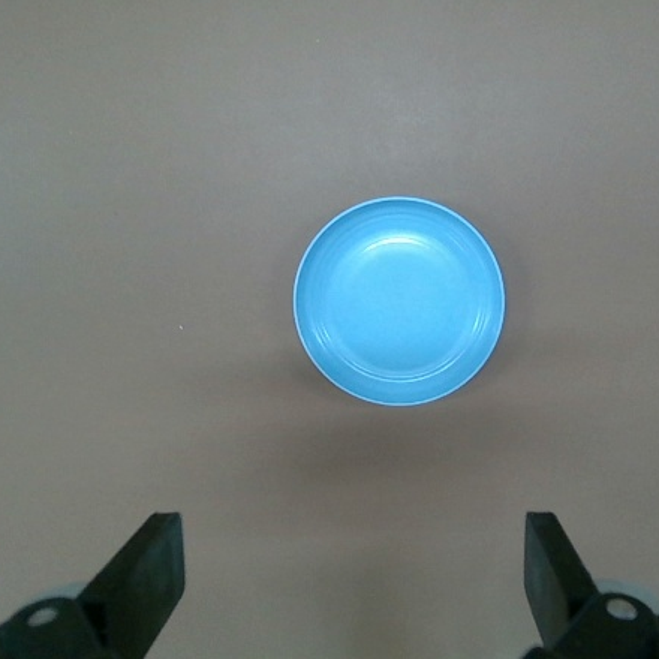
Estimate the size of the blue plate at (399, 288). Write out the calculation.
Physical size ≈ 19.6 cm
Edge pixels: (294, 301), (503, 301)
Size in the image = 503 − 294 = 209 px
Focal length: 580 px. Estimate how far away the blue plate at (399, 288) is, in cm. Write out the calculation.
Distance = focal length × physical size ÷ size in the image = 580 × 19.6 ÷ 209 = 54.4 cm
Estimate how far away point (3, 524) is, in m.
0.602
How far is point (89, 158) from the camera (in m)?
0.546
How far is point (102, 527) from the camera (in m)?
0.602
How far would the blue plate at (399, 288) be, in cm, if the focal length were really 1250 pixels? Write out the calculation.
Distance = focal length × physical size ÷ size in the image = 1250 × 19.6 ÷ 209 = 117.2 cm
